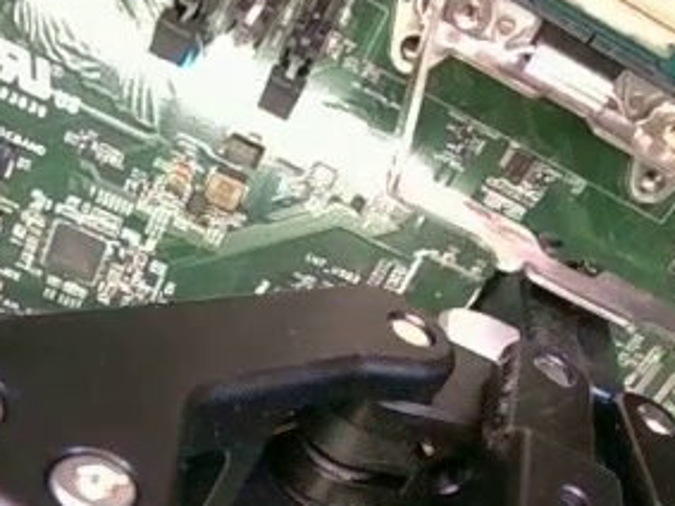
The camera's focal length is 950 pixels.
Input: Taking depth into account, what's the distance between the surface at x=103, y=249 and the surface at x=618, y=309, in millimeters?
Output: 118
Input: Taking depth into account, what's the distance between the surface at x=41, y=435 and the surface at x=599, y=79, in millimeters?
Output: 137
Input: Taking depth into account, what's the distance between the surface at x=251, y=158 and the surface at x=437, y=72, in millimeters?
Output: 42
